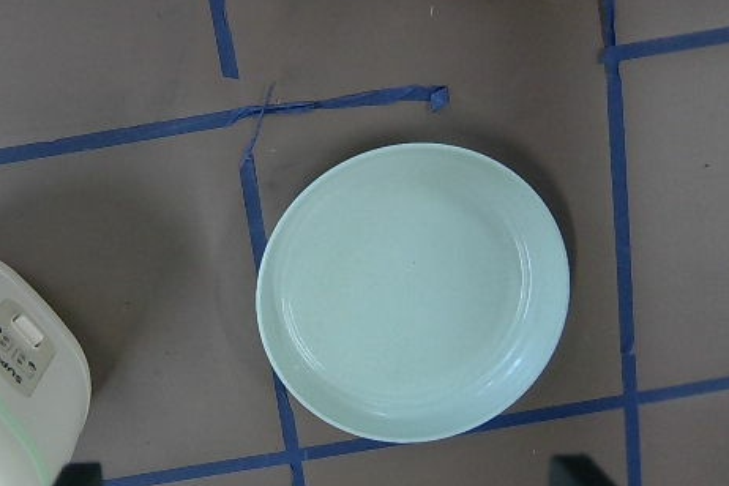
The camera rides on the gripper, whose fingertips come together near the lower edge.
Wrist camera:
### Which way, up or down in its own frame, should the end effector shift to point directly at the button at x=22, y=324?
down

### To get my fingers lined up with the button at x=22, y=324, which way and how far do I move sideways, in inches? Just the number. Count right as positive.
-5.8

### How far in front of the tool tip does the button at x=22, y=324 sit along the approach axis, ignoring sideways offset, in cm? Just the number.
24.4

